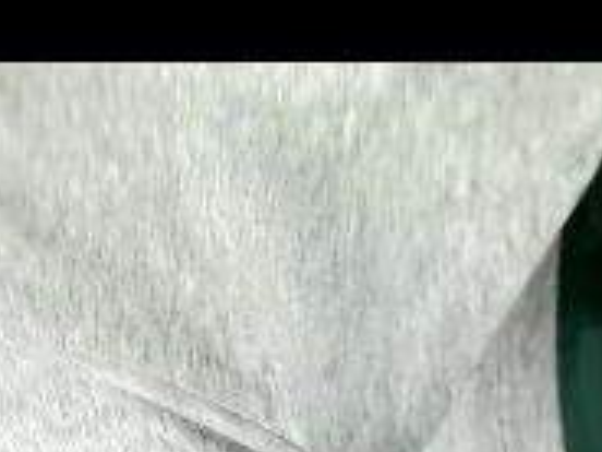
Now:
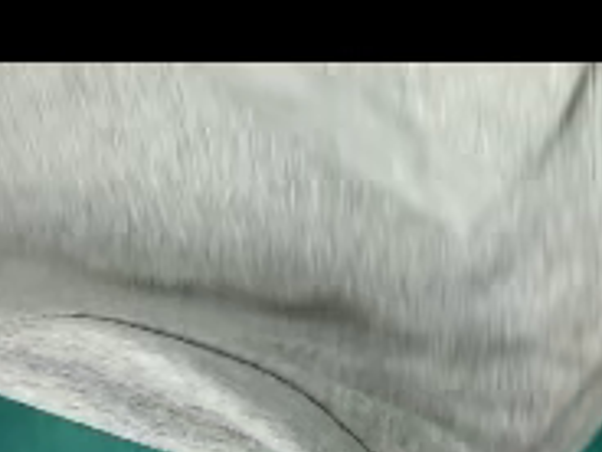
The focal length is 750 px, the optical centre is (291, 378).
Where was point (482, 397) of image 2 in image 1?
out of view
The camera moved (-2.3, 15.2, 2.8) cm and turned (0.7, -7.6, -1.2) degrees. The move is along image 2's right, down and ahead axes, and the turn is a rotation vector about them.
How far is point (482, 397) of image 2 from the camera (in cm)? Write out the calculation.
Match in image 1: out of view, so can't triangulate
Depth ≈ 26.4 cm
